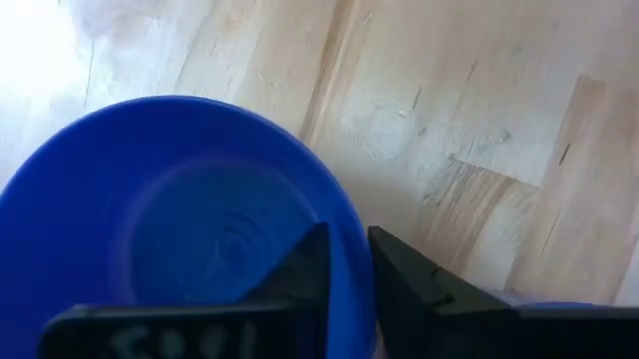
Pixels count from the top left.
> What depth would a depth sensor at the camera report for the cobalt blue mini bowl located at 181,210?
13.1cm
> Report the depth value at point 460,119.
13.6cm
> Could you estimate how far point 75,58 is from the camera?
14.6cm
